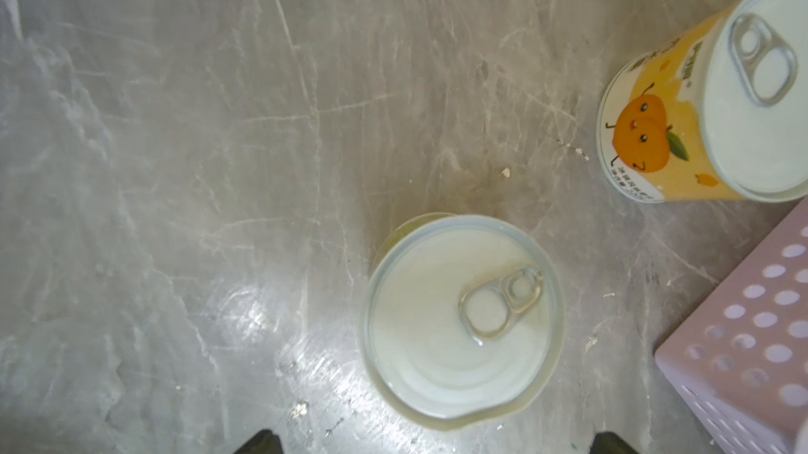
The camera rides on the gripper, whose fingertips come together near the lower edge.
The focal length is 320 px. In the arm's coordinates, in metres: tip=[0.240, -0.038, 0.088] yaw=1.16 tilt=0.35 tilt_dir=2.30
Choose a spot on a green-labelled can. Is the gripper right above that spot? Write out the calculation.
Green-labelled can: pixel (464, 321)
Going straight down, the gripper lands at: (420, 402)
Gap right in the picture ~ 0.016 m
Gap up in the picture ~ 0.029 m
Picture right, in the arm's axes = (cos(yaw), sin(yaw)) = (cos(1.16), sin(1.16)) = (0.399, 0.917)
Picture up, in the arm's axes = (-sin(yaw), cos(yaw)) = (-0.917, 0.399)
Move = gap right * picture right + gap up * picture up = 0.016 * (0.399, 0.917) + 0.029 * (-0.917, 0.399) = (-0.020, 0.026) m
New position = tip + move = (0.240, -0.038) + (-0.020, 0.026) = (0.220, -0.012) m
Distance to move = sqrt((-0.020)**2 + 0.026**2) = 0.033 m
Lined up (within 0.02 m)? 0.033 >= 0.02, so no
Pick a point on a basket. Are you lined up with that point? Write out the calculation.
Basket: pixel (794, 311)
Going straight down, the gripper lands at: (420, 402)
Gap right in the picture ~ 0.176 m
Gap up in the picture ~ 0.021 m
Picture right, in the arm's axes = (cos(yaw), sin(yaw)) = (cos(1.16), sin(1.16)) = (0.399, 0.917)
Picture up, in the arm's axes = (-sin(yaw), cos(yaw)) = (-0.917, 0.399)
Move = gap right * picture right + gap up * picture up = 0.176 * (0.399, 0.917) + 0.021 * (-0.917, 0.399) = (0.051, 0.170) m
New position = tip + move = (0.240, -0.038) + (0.051, 0.170) = (0.291, 0.132) m
Distance to move = sqrt(0.051**2 + 0.170**2) = 0.177 m
Lined up (within 0.02 m)? 0.177 >= 0.02, so no
